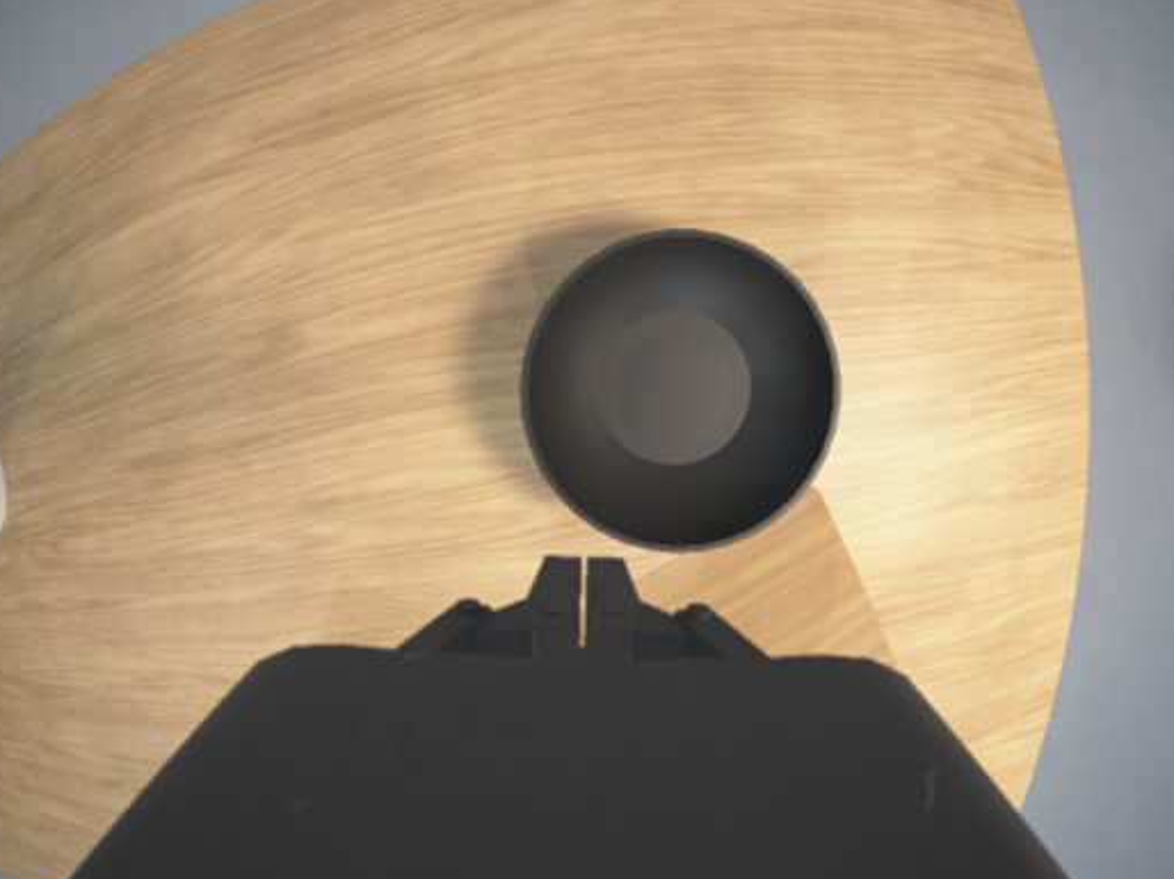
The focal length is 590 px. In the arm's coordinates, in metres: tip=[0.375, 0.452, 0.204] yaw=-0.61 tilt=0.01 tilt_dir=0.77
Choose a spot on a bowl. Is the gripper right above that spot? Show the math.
Bowl: pixel (679, 391)
Where the gripper would land: (585, 468)
Offset right in the picture: about 0.042 m
Offset up in the picture: about 0.033 m
Picture right, in the arm's axes = (cos(yaw), sin(yaw)) = (cos(-0.61), sin(-0.61)) = (0.820, -0.573)
Picture up, in the arm's axes = (-sin(yaw), cos(yaw)) = (0.573, 0.820)
Move = offset right * picture right + offset up * picture up = 0.042 * (0.820, -0.573) + 0.033 * (0.573, 0.820) = (0.053, 0.003) m
Goal = tip + move = (0.375, 0.452) + (0.053, 0.003) = (0.428, 0.455) m
Distance to move = sqrt(0.053^2 + 0.003^2) = 0.053 m
Lined up (within 0.02 m)? 0.053 >= 0.02, so no
